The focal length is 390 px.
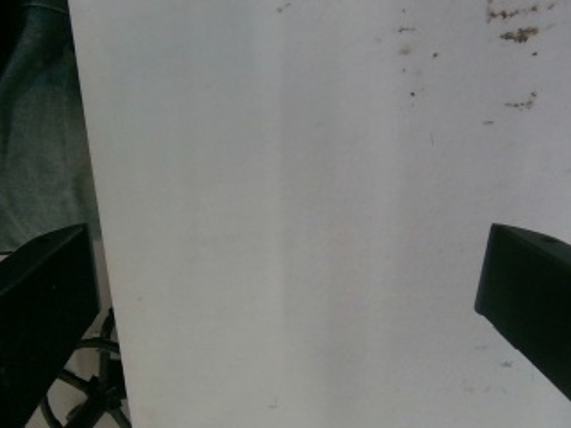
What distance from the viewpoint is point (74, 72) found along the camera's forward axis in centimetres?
31.3

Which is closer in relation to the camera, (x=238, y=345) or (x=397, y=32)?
(x=397, y=32)

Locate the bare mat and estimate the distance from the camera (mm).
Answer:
[302,222], 225 mm

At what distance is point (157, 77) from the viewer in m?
0.215

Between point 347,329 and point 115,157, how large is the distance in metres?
0.172

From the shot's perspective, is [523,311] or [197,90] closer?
[523,311]

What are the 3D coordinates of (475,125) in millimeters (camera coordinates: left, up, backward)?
(-98, 46, -211)

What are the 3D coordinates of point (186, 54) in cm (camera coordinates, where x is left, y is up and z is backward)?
(5.6, 8.9, -21.2)

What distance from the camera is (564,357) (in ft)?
0.251

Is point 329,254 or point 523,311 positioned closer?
point 523,311

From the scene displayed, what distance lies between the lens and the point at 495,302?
9.4 centimetres

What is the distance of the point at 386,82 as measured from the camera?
0.209m

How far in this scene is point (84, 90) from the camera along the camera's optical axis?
0.714 ft

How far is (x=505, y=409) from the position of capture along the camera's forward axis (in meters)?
0.237

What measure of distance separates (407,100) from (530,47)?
0.062 metres

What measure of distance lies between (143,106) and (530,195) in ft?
0.713

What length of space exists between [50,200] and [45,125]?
63 mm

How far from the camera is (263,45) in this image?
209mm
